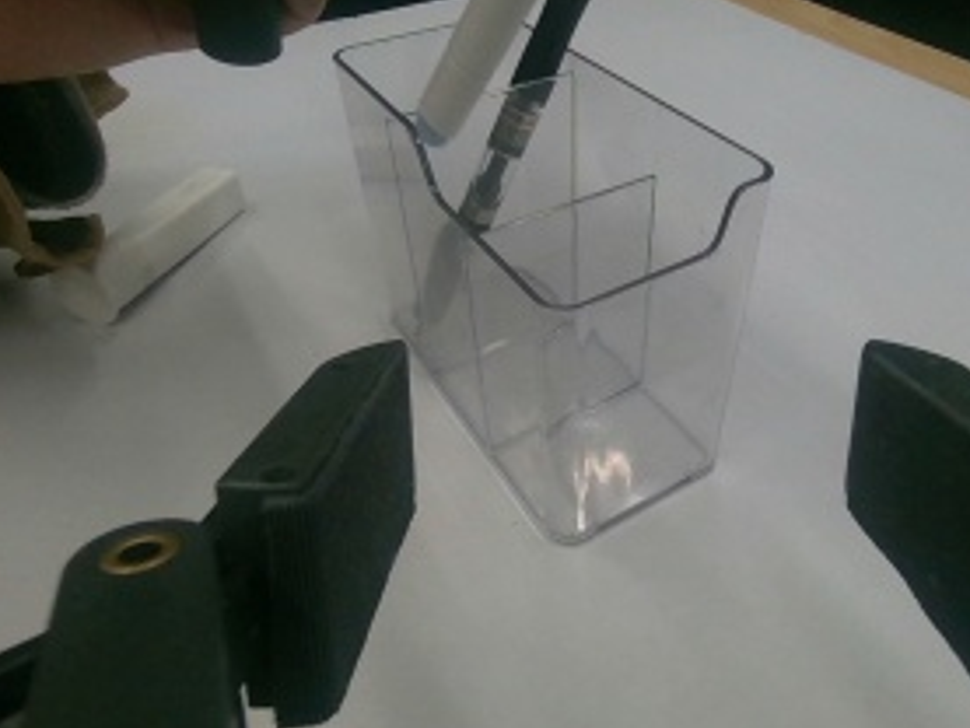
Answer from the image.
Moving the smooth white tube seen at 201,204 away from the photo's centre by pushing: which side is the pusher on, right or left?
right

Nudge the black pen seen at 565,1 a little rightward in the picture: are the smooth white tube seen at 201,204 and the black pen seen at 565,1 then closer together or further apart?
further apart

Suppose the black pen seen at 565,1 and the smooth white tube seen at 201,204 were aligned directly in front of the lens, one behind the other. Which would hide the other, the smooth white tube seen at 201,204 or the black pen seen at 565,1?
the black pen

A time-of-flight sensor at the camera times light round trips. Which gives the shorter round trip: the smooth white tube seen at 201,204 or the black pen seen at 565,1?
the black pen

